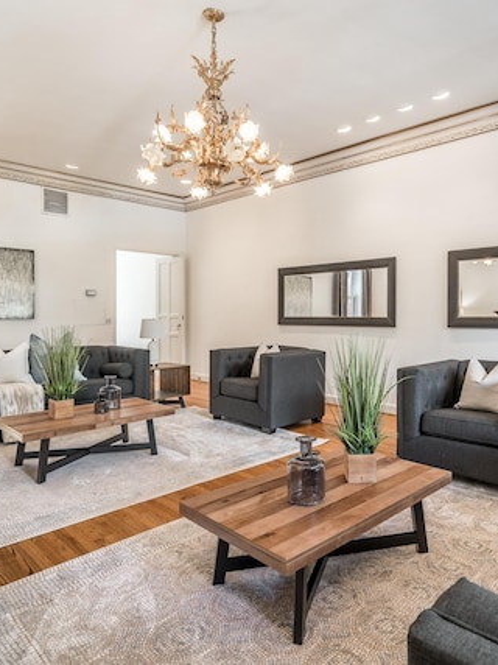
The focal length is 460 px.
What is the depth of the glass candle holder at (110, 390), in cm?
379.3
